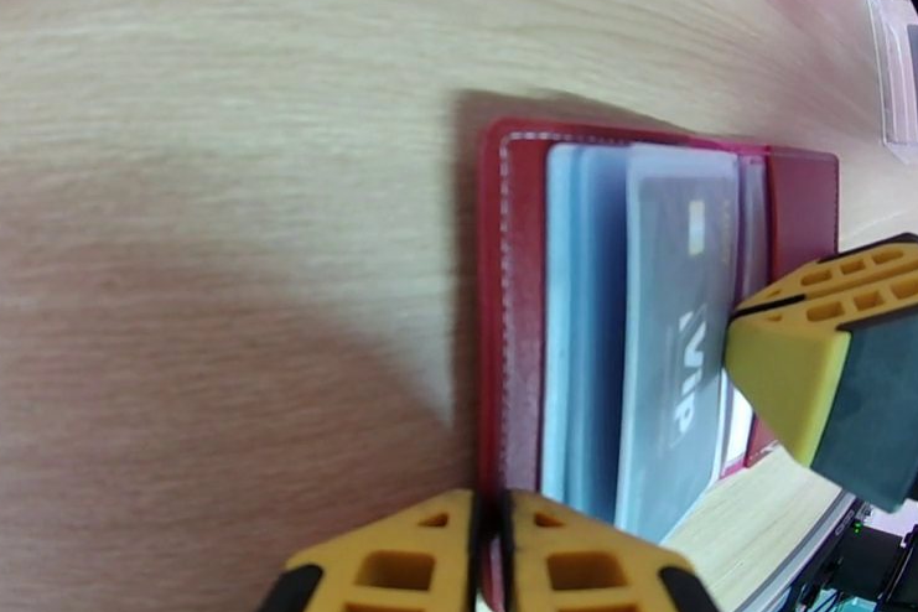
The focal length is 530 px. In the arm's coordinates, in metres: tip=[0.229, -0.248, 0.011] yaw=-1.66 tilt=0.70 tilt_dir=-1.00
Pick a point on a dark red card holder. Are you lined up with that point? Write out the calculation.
Dark red card holder: at (802, 177)
Where the gripper would land, going straight down: (479, 496)
Gap right in the picture: about 0.115 m
Gap up in the picture: about 0.070 m
Picture right, in the arm's axes = (cos(yaw), sin(yaw)) = (cos(-1.66), sin(-1.66)) = (-0.089, -0.996)
Picture up, in the arm's axes = (-sin(yaw), cos(yaw)) = (0.996, -0.089)
Move = gap right * picture right + gap up * picture up = 0.115 * (-0.089, -0.996) + 0.070 * (0.996, -0.089) = (0.059, -0.121) m
New position = tip + move = (0.229, -0.248) + (0.059, -0.121) = (0.288, -0.369) m
Length of the move = sqrt(0.059^2 + (-0.121)^2) = 0.135 m
Lined up (within 0.02 m)? 0.135 >= 0.02, so no
